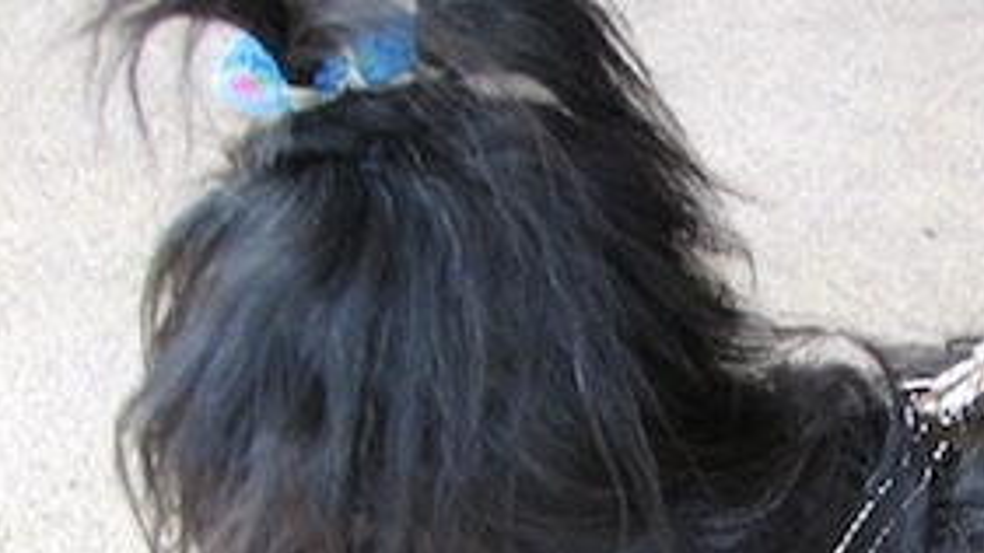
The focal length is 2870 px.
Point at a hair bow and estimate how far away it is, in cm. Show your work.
Position in the image: (330, 82)
Edge pixels: (211, 89), (414, 50)
Size in pixels = √((414 − 211)² + (89 − 50)²) = 207 px
Physical size ≈ 4.4 cm
Depth = focal length × physical size / size in pixels = 2870 × 4.4 / 207 = 61.0 cm
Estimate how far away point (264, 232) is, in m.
0.615
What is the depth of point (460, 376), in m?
0.624
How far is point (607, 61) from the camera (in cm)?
65.0
